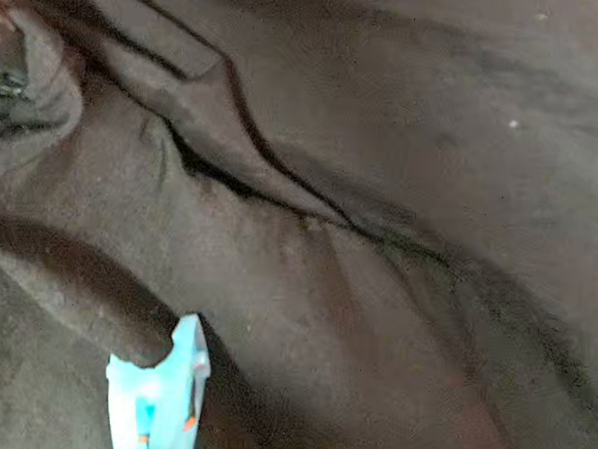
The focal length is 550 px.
Between pixel (94, 339) and pixel (289, 120), the greater distance from the camera belongs to pixel (289, 120).
Between pixel (161, 125) and pixel (562, 184), the greater distance from the camera belongs to pixel (562, 184).
Relative to the camera, pixel (476, 116) sits at a depth of 6 inches.
The distance from the camera to pixel (570, 16) comes out to 6 inches.
